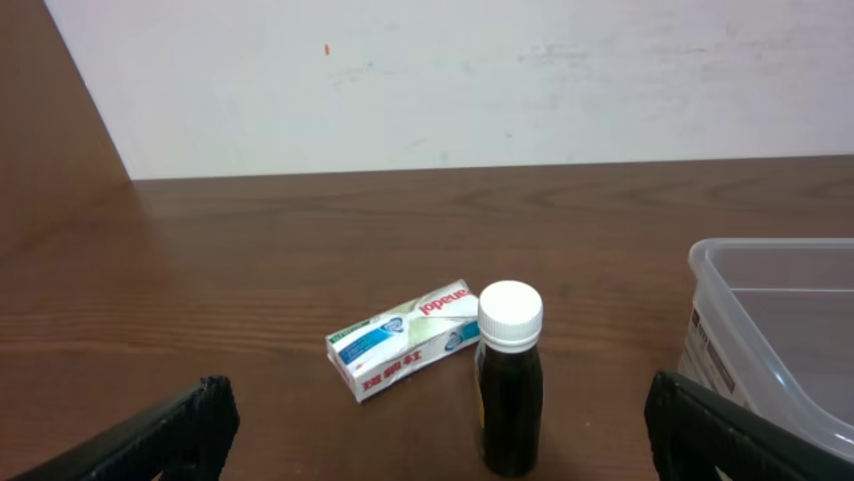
Width-wise, the white cap comes in at 2.8 centimetres.
When the bottle and the white toothpaste box are compared by camera distance, the farther is the white toothpaste box.
